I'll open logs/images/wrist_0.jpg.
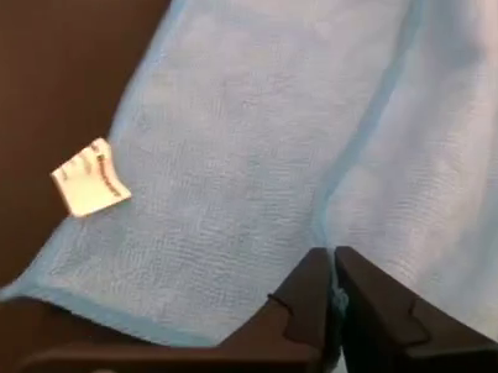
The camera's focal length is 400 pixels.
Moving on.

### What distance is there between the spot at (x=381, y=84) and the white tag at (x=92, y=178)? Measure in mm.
approx 120 millimeters

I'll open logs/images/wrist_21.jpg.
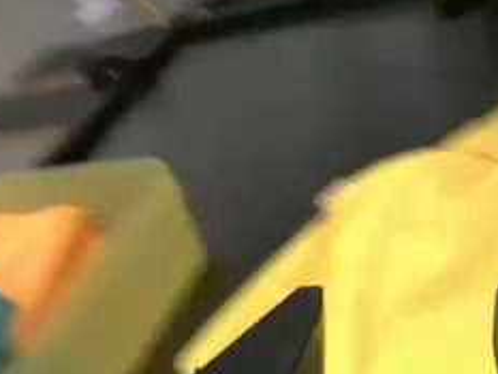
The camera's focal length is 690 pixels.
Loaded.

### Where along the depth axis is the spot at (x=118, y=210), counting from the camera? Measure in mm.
Its depth is about 463 millimeters.

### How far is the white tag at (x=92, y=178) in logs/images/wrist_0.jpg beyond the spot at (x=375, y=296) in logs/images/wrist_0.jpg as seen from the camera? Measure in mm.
It's 73 millimeters deeper.

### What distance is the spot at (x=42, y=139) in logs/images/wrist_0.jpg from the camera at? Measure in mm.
159 millimeters from the camera.

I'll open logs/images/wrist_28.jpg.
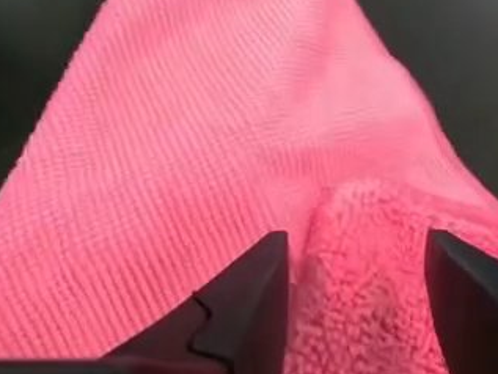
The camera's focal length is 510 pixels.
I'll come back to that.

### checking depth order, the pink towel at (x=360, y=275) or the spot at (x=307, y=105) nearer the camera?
Looks like the pink towel at (x=360, y=275).

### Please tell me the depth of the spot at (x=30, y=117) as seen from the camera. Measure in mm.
166 millimeters, roughly.

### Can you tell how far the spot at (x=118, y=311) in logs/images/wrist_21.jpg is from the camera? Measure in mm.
Somewhere near 379 millimeters.

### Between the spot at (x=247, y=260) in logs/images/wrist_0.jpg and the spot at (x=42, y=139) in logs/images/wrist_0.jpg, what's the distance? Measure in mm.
Best guess: 90 millimeters.

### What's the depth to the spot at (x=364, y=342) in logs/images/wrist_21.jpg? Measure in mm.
It's about 306 millimeters away.

